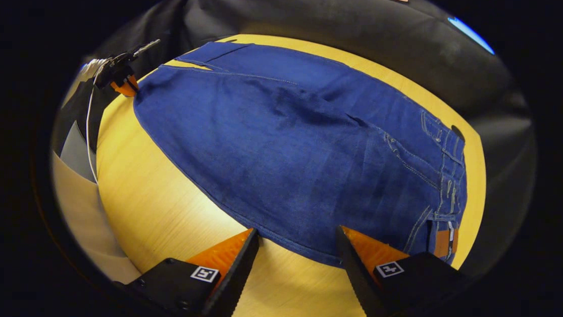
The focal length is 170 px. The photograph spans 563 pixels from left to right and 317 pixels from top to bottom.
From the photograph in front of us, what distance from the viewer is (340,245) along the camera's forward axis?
4.58 inches

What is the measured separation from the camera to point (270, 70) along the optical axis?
277 millimetres

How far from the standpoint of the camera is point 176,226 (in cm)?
15.3

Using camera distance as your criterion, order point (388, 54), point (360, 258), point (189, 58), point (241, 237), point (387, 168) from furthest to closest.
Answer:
point (189, 58)
point (388, 54)
point (387, 168)
point (241, 237)
point (360, 258)

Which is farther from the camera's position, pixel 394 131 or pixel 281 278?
pixel 394 131

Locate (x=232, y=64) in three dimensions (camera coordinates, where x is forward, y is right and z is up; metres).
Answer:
(0.304, -0.119, 0.245)

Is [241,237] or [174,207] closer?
[241,237]

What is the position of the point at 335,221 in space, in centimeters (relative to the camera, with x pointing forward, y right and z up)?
(14.3, 5.2, -7.2)

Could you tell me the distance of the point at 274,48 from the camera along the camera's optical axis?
1.140ft

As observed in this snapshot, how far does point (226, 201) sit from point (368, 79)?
34.7 cm

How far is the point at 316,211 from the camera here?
0.150 m

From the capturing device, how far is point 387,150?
0.561ft

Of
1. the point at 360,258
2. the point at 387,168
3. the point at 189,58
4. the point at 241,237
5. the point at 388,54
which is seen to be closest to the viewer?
the point at 360,258

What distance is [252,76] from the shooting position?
26.6 centimetres

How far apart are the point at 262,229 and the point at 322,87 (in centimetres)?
24.9

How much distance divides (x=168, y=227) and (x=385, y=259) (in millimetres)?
230

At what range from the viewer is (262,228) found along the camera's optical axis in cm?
14.6

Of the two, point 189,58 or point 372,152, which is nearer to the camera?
point 372,152

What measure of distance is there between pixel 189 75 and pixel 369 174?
0.443 meters

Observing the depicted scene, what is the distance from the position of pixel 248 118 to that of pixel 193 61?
390mm

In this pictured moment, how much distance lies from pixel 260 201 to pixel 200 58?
513 mm

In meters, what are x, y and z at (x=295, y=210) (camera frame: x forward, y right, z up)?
(0.152, 0.013, -0.059)

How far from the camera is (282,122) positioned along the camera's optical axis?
204 mm
